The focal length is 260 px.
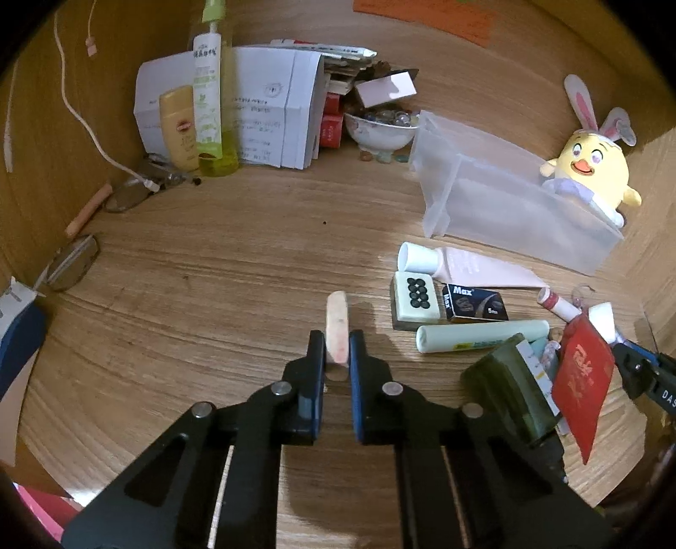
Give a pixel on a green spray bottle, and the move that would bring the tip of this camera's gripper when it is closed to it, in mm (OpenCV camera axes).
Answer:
(211, 97), offset (-121, -203, 56)

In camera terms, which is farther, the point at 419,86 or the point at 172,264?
the point at 419,86

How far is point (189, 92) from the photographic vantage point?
0.590 feet

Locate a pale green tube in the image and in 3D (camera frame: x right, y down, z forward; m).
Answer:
(482, 336), at (0.085, 0.037, 0.132)

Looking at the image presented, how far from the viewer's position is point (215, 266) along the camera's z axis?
16.5 cm

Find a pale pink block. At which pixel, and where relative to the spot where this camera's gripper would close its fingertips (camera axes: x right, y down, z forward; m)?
(337, 321), offset (0.000, -0.012, -0.011)

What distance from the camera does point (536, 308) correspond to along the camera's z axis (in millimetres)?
170

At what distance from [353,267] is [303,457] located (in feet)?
0.403

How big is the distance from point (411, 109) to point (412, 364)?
14.81 inches

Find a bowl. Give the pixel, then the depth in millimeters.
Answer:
(380, 127), 272 millimeters

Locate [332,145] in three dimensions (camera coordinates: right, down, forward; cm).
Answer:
(-0.6, -15.8, 29.4)

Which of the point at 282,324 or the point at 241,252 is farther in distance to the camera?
the point at 241,252

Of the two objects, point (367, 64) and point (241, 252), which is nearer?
point (241, 252)

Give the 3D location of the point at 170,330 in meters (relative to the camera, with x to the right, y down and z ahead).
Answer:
(-0.098, 0.034, 0.127)

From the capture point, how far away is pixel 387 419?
0.208 feet

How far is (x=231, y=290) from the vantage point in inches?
6.03

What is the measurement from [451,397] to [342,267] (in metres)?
0.109

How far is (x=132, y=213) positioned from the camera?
0.196 metres

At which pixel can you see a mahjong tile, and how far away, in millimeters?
(416, 294), 145 millimeters

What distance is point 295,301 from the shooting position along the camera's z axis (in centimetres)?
15.3

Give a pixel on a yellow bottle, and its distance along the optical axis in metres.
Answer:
(180, 127), 0.205 metres

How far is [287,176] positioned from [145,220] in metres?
0.154

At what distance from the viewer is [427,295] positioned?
145 millimetres
